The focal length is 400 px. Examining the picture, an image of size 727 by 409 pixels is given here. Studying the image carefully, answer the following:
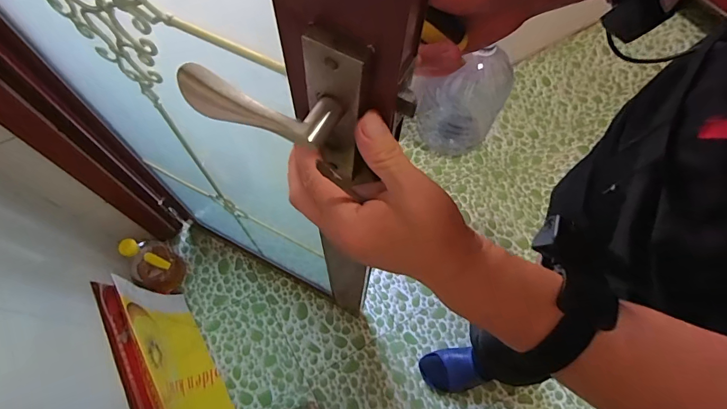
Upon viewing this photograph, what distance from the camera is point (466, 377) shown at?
1.07 meters

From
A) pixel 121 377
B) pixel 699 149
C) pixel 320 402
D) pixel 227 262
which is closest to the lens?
pixel 699 149

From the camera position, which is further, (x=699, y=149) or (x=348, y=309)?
(x=348, y=309)

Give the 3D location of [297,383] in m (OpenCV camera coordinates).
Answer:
(-0.184, 0.492, 1.081)

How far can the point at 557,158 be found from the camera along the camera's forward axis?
4.455ft

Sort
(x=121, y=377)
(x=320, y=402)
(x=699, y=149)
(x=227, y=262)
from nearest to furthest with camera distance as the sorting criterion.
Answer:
1. (x=699, y=149)
2. (x=121, y=377)
3. (x=320, y=402)
4. (x=227, y=262)

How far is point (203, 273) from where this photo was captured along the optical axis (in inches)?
46.38

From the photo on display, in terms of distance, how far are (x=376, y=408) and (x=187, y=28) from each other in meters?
1.02

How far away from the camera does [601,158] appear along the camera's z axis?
25.46 inches

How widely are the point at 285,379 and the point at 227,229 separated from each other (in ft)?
1.57

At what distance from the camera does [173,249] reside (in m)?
1.20

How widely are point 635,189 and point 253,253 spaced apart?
3.295ft

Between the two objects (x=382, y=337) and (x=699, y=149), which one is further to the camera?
(x=382, y=337)

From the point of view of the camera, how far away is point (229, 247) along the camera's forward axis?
3.999 ft

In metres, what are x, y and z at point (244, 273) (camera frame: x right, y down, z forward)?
(-0.364, 0.210, 1.187)

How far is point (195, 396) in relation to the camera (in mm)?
978

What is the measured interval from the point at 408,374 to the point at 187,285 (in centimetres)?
68.8

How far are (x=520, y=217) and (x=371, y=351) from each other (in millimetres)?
615

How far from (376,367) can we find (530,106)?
1032mm

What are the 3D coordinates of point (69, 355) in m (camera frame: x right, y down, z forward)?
(-0.569, 0.292, 0.732)

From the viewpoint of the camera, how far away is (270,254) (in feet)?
3.95

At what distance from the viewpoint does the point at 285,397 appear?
3.479 feet

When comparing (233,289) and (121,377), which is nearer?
(121,377)
